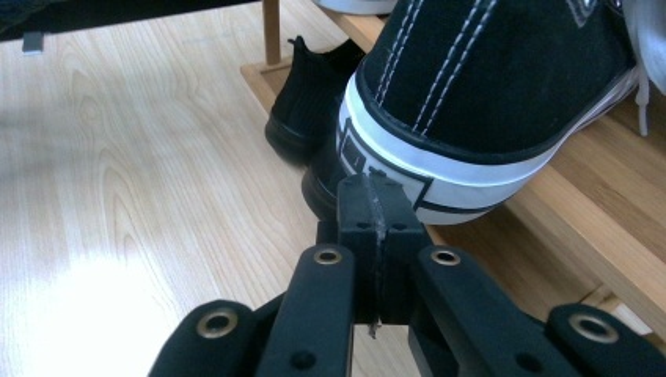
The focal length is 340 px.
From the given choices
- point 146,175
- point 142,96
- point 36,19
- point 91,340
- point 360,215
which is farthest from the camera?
point 36,19

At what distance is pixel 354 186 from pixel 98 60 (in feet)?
1.624

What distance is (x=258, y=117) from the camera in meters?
0.422

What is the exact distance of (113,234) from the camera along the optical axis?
0.311m

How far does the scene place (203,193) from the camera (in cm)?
34.7

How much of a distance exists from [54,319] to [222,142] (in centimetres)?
22.0

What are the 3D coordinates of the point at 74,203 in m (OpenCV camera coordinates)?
(-0.248, 0.015, 0.325)

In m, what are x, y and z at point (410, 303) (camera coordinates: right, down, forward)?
(0.019, 0.028, 0.082)

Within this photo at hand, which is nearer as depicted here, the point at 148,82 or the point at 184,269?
the point at 184,269

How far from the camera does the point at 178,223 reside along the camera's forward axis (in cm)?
32.4

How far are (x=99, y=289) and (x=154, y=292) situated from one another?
4.5 centimetres

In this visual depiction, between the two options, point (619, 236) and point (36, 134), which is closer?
point (619, 236)

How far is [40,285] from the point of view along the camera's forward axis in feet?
0.916

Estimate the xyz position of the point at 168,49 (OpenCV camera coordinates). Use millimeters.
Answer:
(-234, -198, 485)

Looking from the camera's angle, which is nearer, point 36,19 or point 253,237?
point 253,237

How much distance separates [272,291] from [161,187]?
6.32 inches

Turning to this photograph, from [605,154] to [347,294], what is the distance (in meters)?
0.176

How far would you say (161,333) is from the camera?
26.7cm

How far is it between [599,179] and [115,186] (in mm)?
389

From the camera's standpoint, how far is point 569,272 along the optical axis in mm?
337

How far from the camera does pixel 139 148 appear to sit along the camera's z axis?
1.226 ft

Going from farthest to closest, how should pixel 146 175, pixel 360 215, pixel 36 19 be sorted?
pixel 36 19, pixel 146 175, pixel 360 215

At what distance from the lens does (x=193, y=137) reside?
391 mm
